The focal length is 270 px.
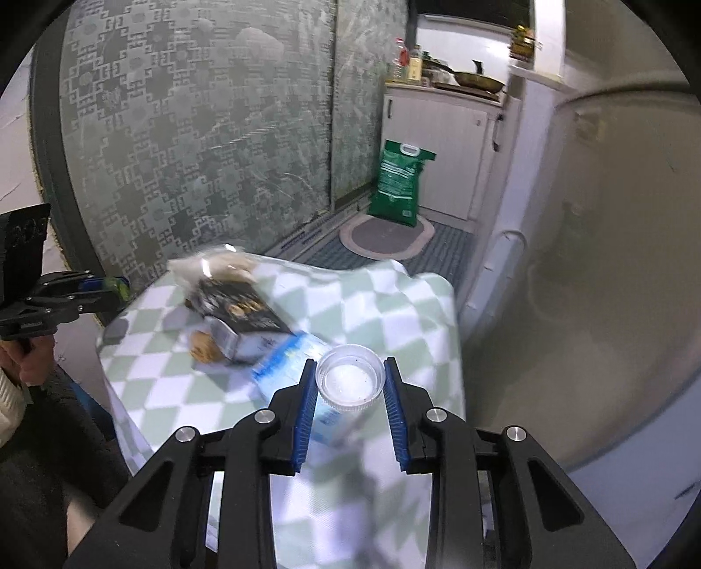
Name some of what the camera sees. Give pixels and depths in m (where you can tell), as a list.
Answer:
- blue-and-white soft packet (285,363): 0.164 m
- small clear plastic cup (349,382)
- black printed carton (239,309): 0.181 m

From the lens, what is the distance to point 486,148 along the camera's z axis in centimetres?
102.4

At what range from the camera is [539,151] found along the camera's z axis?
0.323 meters

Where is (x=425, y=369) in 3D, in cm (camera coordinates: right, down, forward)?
(5.1, 5.0, 17.3)

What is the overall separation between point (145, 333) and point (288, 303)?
5.56 inches

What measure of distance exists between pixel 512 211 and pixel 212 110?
0.685m

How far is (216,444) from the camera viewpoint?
0.220ft

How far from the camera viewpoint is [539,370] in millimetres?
178

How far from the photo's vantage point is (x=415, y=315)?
209 mm

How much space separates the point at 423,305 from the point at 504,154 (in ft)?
1.254

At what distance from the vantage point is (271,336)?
17.3 centimetres

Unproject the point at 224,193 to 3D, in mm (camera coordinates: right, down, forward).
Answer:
(-330, -267, 613)

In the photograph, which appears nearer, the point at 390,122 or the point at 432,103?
the point at 432,103

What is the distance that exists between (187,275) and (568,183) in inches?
15.16

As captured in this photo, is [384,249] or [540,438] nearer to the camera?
[540,438]

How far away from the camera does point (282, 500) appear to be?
0.106 metres

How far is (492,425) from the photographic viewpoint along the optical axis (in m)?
0.231

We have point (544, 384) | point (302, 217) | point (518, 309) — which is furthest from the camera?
point (302, 217)
